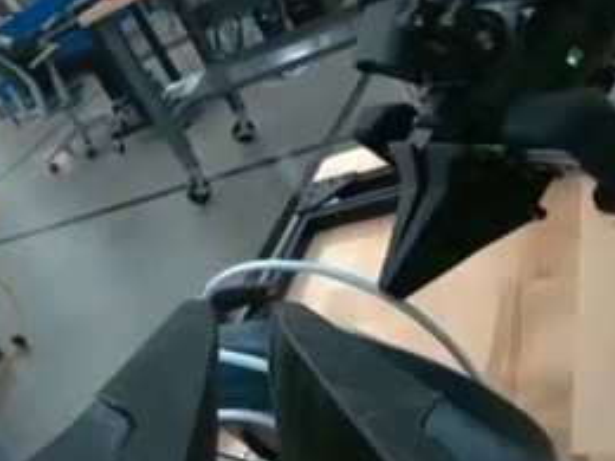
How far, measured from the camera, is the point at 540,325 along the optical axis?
57.6 centimetres

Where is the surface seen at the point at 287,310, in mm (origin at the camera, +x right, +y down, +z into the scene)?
(-3, 11, 106)

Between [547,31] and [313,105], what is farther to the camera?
[313,105]

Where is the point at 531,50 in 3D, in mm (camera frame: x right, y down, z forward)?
(101, -84, 373)

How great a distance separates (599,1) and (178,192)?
346.7 cm

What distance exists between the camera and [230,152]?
3.872 m

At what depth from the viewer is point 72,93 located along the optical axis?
512.3 centimetres

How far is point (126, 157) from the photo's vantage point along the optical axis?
469.6 cm

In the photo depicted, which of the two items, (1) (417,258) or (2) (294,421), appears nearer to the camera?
(2) (294,421)

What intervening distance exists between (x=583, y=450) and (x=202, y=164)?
353.9cm

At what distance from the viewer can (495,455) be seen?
68 millimetres

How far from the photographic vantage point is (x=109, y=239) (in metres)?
3.658

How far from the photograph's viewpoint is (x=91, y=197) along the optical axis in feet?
14.244

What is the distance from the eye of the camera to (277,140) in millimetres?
3714

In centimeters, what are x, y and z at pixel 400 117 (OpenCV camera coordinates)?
(5.0, -6.4, 44.2)

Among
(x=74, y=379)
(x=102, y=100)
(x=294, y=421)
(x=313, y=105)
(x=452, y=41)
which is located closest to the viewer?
(x=294, y=421)

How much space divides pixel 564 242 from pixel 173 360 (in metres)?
0.598

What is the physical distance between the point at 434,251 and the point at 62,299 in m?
3.157

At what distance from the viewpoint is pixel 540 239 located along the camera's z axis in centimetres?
66.0

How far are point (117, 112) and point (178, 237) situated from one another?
195.7 centimetres

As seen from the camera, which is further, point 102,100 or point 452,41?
point 102,100

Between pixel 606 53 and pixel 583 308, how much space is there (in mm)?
235

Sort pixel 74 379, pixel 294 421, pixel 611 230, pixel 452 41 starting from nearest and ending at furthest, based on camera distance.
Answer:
1. pixel 294 421
2. pixel 452 41
3. pixel 611 230
4. pixel 74 379
